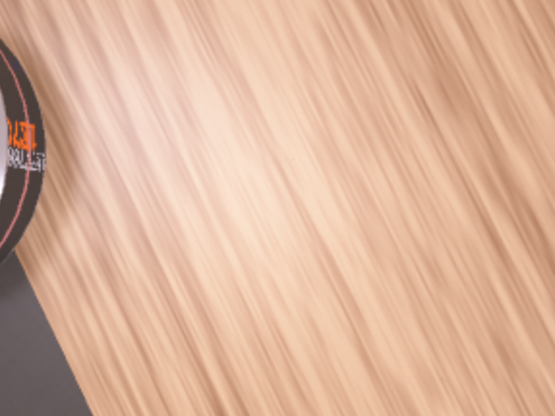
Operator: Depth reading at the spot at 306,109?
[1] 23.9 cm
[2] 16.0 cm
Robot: [1] 23.9 cm
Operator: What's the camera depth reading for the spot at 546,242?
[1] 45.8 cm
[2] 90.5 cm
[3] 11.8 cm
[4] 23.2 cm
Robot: [4] 23.2 cm
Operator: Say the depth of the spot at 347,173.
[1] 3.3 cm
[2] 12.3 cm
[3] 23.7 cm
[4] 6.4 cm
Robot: [3] 23.7 cm
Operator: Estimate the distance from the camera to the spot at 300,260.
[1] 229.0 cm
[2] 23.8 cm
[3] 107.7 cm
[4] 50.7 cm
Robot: [2] 23.8 cm
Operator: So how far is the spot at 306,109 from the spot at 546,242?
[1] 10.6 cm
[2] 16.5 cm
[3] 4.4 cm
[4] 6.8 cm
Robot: [4] 6.8 cm
